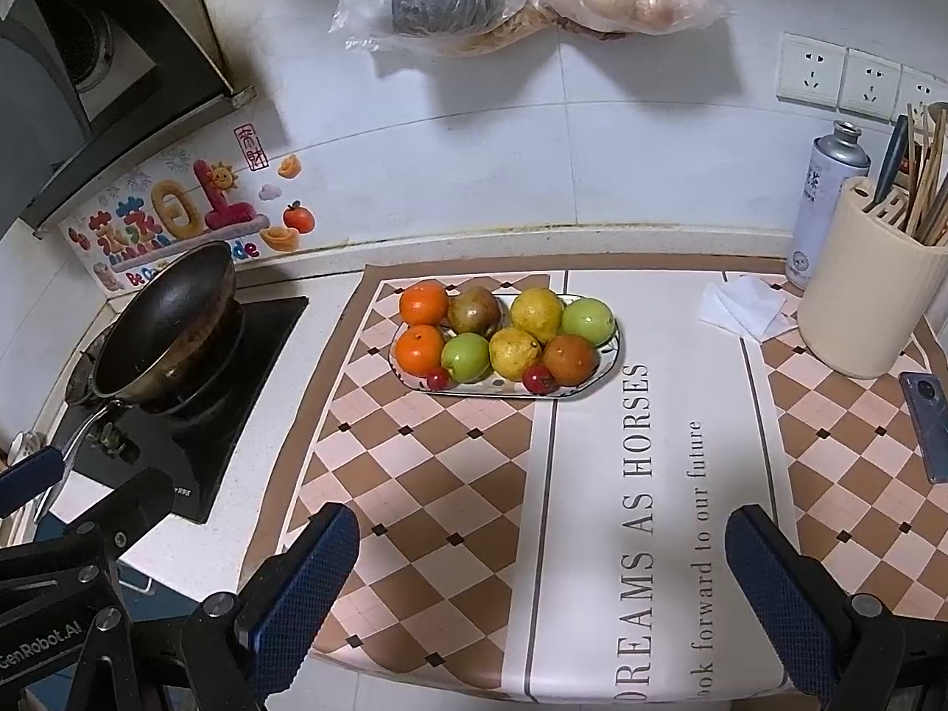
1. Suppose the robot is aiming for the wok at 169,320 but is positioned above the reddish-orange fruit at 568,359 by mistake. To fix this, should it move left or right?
left
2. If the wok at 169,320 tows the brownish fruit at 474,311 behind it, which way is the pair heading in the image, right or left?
left
